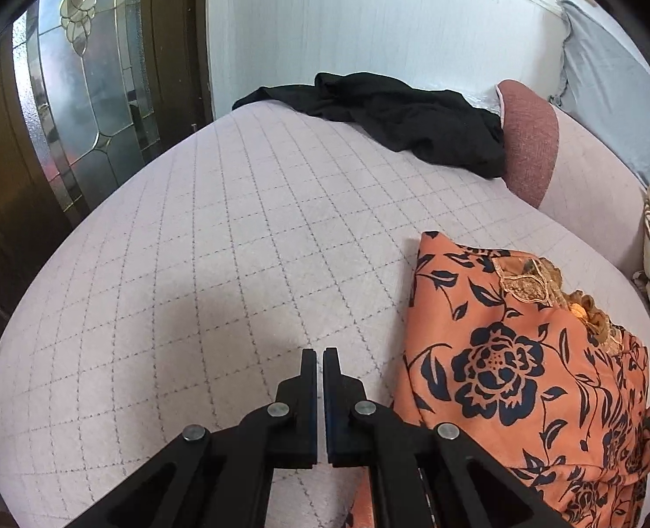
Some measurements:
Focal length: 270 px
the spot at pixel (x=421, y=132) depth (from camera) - 31.8 cm
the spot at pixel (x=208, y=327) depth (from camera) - 16.1 cm
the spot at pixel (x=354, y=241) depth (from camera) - 22.3 cm
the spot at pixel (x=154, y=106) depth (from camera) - 53.7 cm
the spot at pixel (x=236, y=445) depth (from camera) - 5.8 cm
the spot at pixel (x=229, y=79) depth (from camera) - 70.9 cm
